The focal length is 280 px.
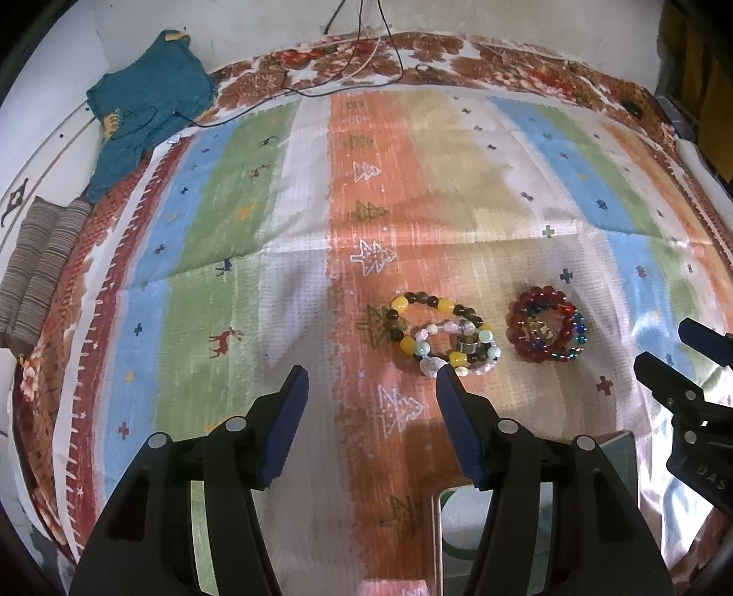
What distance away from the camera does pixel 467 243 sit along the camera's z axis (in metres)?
0.258

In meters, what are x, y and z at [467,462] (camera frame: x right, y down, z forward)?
(0.030, 0.050, 0.073)

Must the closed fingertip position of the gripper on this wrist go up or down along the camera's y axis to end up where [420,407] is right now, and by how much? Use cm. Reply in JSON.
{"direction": "down", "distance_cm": 4.2}

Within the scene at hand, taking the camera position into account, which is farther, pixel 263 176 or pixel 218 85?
pixel 218 85

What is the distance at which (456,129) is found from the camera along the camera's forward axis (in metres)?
0.359

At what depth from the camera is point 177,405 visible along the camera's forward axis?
0.196 metres

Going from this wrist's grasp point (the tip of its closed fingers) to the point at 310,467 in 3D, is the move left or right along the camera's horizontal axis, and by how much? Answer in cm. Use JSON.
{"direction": "left", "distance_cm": 4.3}

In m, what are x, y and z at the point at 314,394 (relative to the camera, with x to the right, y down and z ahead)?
(-0.042, 0.068, 0.197)

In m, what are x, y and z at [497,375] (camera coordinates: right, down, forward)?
(0.100, 0.058, 0.202)

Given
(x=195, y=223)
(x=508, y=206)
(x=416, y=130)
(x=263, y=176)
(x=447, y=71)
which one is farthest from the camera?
(x=447, y=71)

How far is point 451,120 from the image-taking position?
1.219 ft

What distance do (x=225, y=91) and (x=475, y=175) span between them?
2.208 feet

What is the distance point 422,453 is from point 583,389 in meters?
0.151

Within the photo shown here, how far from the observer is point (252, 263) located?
0.836 feet

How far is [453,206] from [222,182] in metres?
0.311

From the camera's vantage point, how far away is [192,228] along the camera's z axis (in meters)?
0.295

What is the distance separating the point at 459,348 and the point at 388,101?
44.2 centimetres

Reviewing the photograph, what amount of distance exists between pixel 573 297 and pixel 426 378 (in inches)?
6.60

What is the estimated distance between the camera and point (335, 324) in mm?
225

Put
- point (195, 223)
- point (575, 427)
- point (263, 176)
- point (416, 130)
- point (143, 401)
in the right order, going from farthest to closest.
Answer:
point (416, 130) → point (263, 176) → point (195, 223) → point (143, 401) → point (575, 427)

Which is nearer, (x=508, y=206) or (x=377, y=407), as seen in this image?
(x=377, y=407)

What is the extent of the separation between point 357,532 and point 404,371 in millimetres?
127

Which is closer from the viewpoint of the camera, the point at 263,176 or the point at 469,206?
the point at 469,206

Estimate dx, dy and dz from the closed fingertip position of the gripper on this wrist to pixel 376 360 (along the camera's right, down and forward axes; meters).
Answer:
(0.004, 0.009, 0.080)

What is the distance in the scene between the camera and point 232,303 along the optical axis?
9.38 inches

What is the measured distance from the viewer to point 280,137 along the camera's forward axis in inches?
14.57

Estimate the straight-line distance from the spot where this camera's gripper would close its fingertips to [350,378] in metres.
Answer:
0.077
